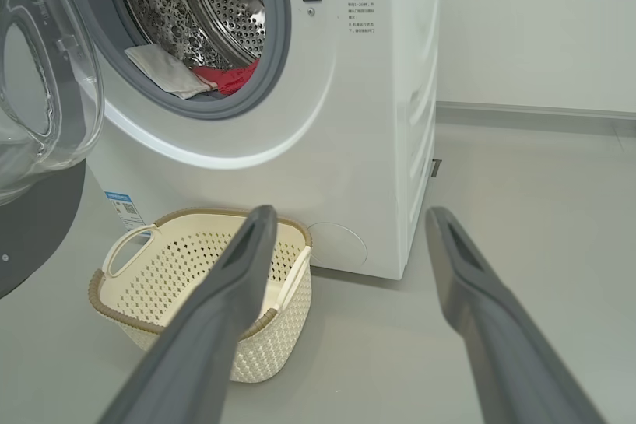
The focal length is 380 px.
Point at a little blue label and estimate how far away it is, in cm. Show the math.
Location: (122, 206)
Edges: (115, 192), (136, 227)
Size in pixels = √((136 - 115)² + (227 - 192)²) = 41 px
True size ≈ 7.7 cm
Depth = focal length × true size / size in pixels = 380 × 7.7 / 41 = 71.4 cm
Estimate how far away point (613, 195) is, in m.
0.741
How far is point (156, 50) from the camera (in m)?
0.605
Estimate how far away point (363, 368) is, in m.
0.518
